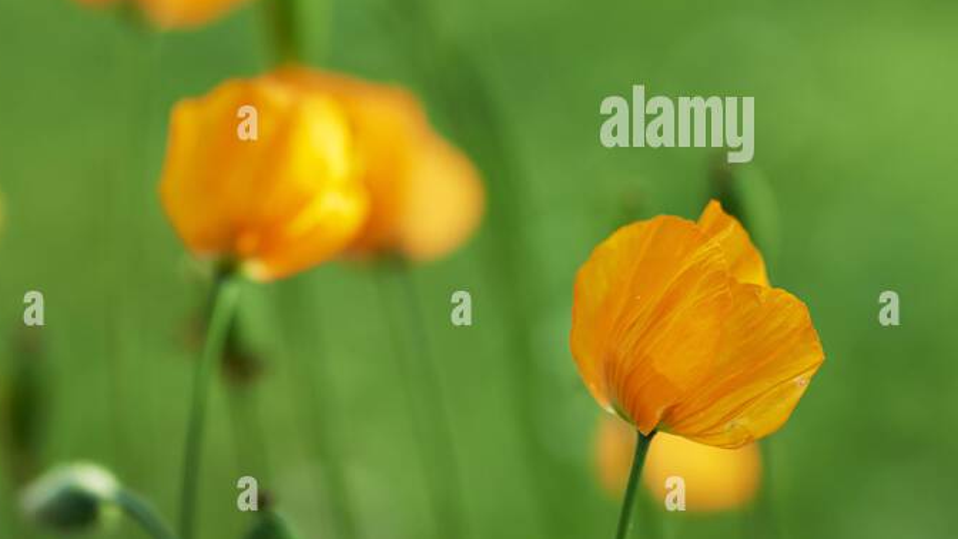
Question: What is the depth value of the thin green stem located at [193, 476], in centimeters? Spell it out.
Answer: fifty-four centimetres

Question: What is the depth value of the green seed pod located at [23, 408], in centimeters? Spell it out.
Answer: sixty-four centimetres

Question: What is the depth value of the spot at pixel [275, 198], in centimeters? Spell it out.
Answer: fifty-six centimetres

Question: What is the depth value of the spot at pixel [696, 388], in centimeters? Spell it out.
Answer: fifty-one centimetres

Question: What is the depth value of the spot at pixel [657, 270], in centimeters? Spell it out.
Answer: fifty-one centimetres

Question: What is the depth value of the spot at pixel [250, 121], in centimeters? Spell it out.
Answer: fifty-six centimetres

